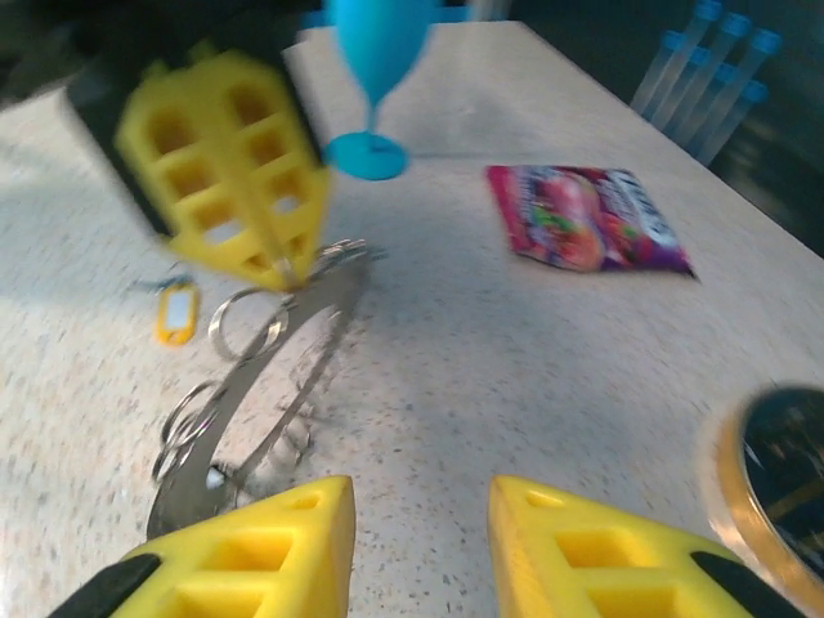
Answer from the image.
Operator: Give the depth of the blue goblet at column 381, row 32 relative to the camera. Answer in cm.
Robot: 35.0 centimeters.
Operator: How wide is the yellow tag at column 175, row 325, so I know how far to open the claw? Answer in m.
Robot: 0.024 meters.
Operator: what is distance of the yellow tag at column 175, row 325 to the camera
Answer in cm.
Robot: 31.6 centimeters.
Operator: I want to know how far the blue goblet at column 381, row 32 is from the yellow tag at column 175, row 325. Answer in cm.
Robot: 24.2 centimeters.
